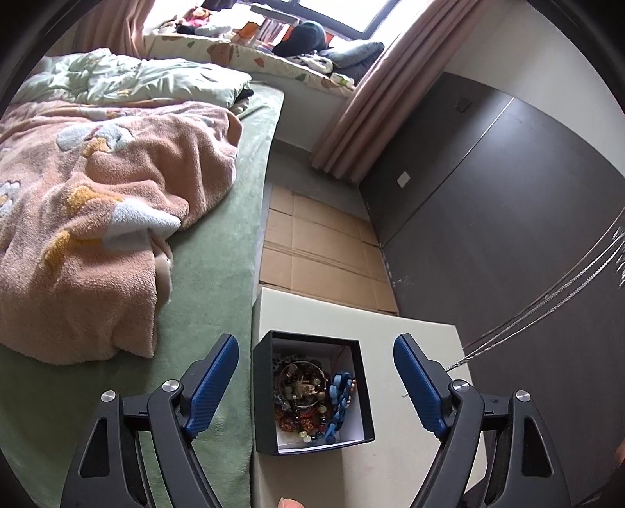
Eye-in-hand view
Measured in 3D, the distance from the point at (264,131) to the point at (222,161) is 37.4 cm.
The point at (300,217) appears at a camera distance of 120.6 cm.
Looking through the camera, the point at (347,96) is about 124.4 cm away.
The point at (430,414) appears at a camera distance of 6.8 cm.
From where the picture was taken, the point at (264,131) is about 62.9 cm away.
The range from the camera to the point at (162,226) is 22.4 cm.
Looking at the point at (222,161) and the point at (446,195), the camera sits closer to the point at (222,161).
